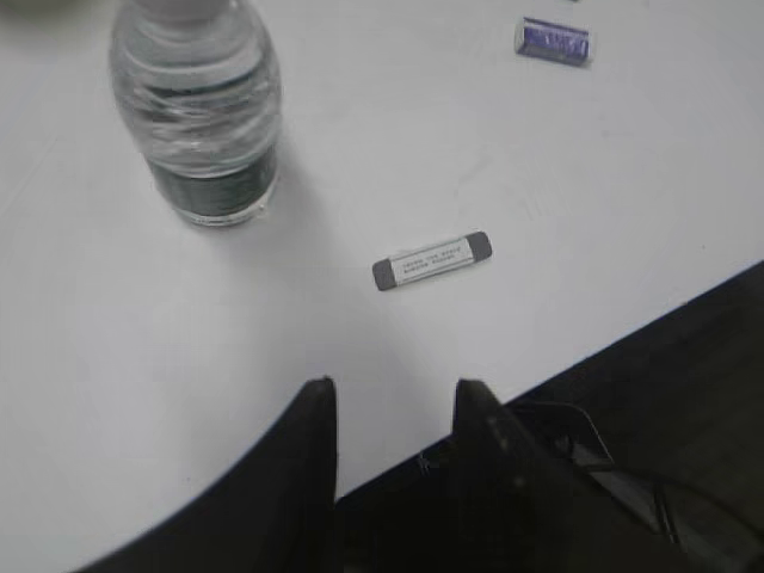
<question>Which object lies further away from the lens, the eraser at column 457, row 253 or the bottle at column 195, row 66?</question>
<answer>The eraser.</answer>
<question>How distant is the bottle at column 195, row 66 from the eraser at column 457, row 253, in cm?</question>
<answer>18.2 centimetres.</answer>
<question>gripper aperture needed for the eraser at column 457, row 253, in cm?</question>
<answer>1.6 centimetres.</answer>
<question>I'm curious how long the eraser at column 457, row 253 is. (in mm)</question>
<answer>66 millimetres.</answer>
